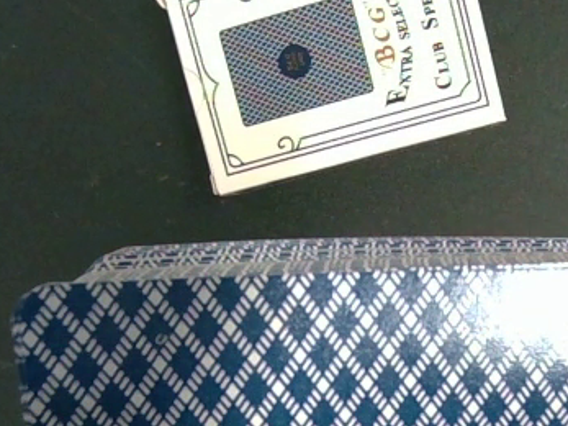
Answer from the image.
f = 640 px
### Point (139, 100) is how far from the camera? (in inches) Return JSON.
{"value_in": 8.7}

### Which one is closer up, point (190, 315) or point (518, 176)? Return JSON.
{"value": "point (190, 315)"}

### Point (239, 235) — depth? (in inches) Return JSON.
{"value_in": 8.6}

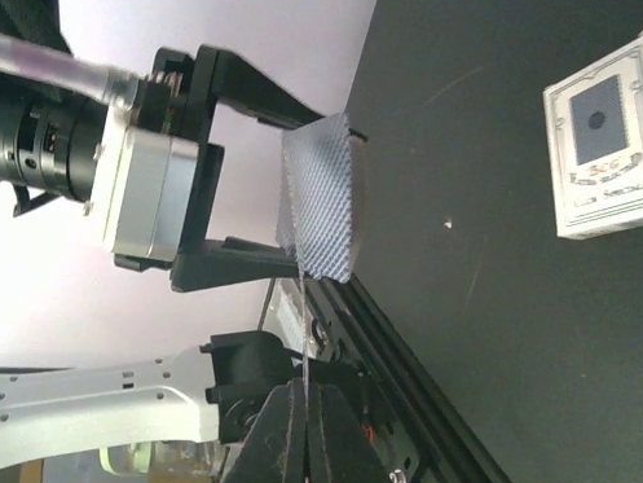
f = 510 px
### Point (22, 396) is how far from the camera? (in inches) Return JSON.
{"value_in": 14.3}

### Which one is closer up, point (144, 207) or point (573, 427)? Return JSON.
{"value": "point (144, 207)"}

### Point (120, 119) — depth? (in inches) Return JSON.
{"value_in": 6.3}

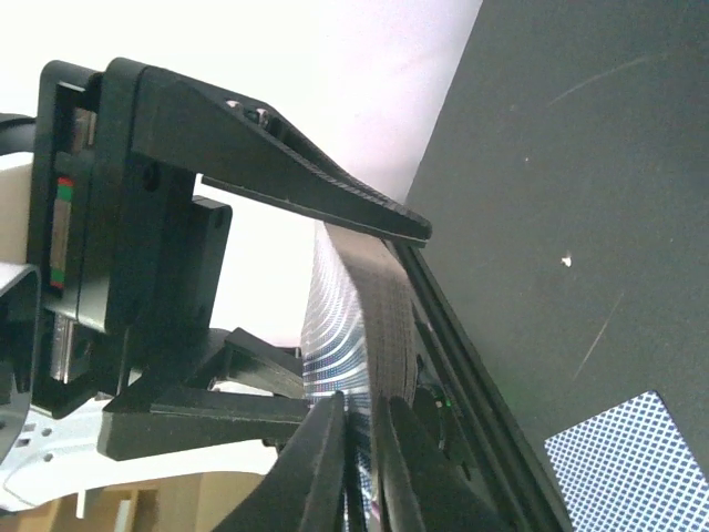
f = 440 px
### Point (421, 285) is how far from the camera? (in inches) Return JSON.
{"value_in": 17.8}

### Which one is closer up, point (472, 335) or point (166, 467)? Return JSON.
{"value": "point (166, 467)"}

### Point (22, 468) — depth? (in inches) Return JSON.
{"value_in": 11.1}

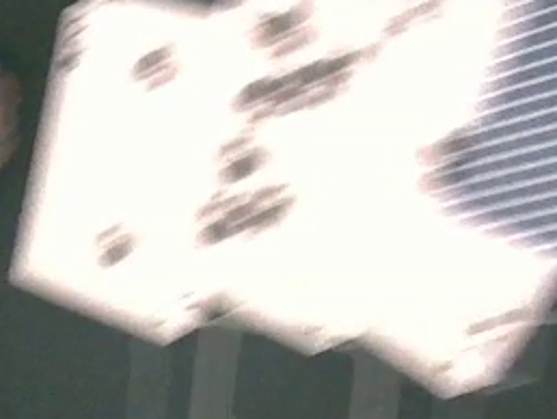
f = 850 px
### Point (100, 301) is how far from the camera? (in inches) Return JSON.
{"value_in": 9.6}

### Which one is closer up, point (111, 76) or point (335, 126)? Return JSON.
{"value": "point (335, 126)"}

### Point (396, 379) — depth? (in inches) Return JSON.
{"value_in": 8.0}

